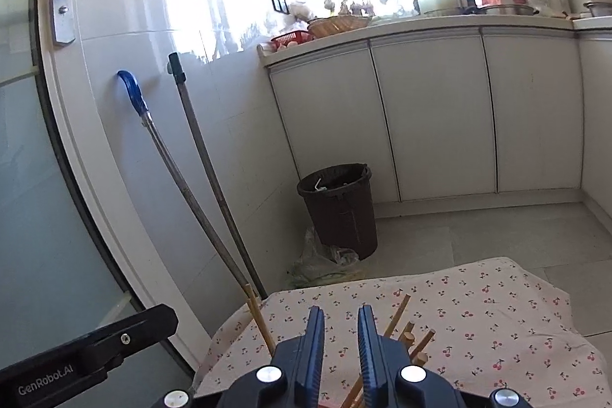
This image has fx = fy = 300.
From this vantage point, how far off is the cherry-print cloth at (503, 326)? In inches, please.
15.3 inches
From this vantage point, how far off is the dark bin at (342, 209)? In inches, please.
38.1 inches
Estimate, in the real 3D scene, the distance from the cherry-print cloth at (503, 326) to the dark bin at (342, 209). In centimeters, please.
66.7 centimeters
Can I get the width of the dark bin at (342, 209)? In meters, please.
0.216 meters
